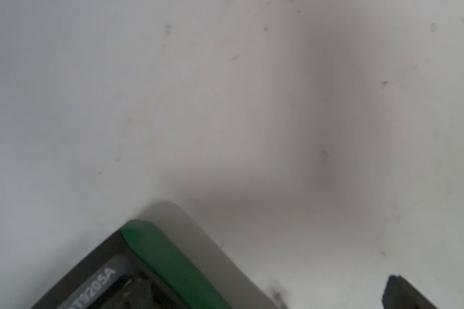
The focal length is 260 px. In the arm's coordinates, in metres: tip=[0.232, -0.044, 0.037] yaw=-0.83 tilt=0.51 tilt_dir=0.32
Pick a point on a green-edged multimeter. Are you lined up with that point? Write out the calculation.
Green-edged multimeter: pixel (177, 275)
Going straight down, the gripper lands at: (255, 253)
Error right in the picture: about -0.035 m
Error up in the picture: about 0.001 m
Picture right, in the arm's axes = (cos(yaw), sin(yaw)) = (cos(-0.83), sin(-0.83)) = (0.675, -0.738)
Picture up, in the arm's axes = (-sin(yaw), cos(yaw)) = (0.738, 0.675)
Move = error right * picture right + error up * picture up = -0.035 * (0.675, -0.738) + 0.001 * (0.738, 0.675) = (-0.023, 0.027) m
Target = tip + move = (0.232, -0.044) + (-0.023, 0.027) = (0.209, -0.017) m
Distance to move = sqrt((-0.023)^2 + 0.027^2) = 0.035 m
Lined up (within 0.02 m)? 0.035 >= 0.02, so no
